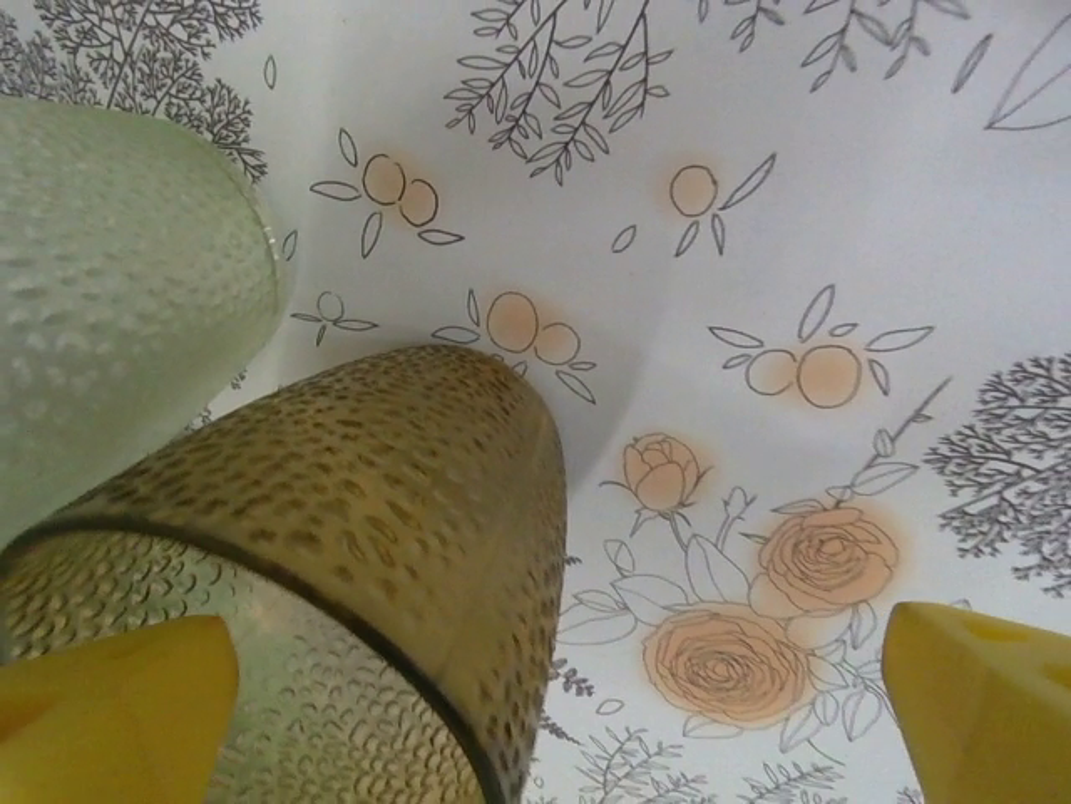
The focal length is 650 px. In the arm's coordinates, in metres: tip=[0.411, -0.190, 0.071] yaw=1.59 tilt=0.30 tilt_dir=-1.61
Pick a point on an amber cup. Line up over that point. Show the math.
Amber cup: at (333, 551)
Where the gripper would land: (553, 641)
Error right in the image ~ -0.015 m
Error up in the image ~ 0.029 m
Image right, in the arm's axes = (cos(yaw), sin(yaw)) = (cos(1.59), sin(1.59)) = (-0.019, 1.000)
Image up, in the arm's axes = (-sin(yaw), cos(yaw)) = (-1.000, -0.019)
Move = error right * image right + error up * image up = -0.015 * (-0.019, 1.000) + 0.029 * (-1.000, -0.019) = (-0.029, -0.016) m
New position = tip + move = (0.411, -0.190) + (-0.029, -0.016) = (0.382, -0.206) m
Distance to move = sqrt((-0.029)**2 + (-0.016)**2) = 0.033 m
Lined up before moving (within 0.02 m)? 0.033 >= 0.02, so no
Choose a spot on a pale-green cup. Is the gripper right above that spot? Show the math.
Pale-green cup: at (116, 302)
Where the gripper would land: (553, 641)
Error right in the image ~ -0.066 m
Error up in the image ~ 0.045 m
Image right, in the arm's axes = (cos(yaw), sin(yaw)) = (cos(1.59), sin(1.59)) = (-0.019, 1.000)
Image up, in the arm's axes = (-sin(yaw), cos(yaw)) = (-1.000, -0.019)
Move = error right * image right + error up * image up = -0.066 * (-0.019, 1.000) + 0.045 * (-1.000, -0.019) = (-0.044, -0.067) m
New position = tip + move = (0.411, -0.190) + (-0.044, -0.067) = (0.367, -0.257) m
Distance to move = sqrt((-0.044)**2 + (-0.067)**2) = 0.080 m
Lined up (within 0.02 m)? 0.080 >= 0.02, so no
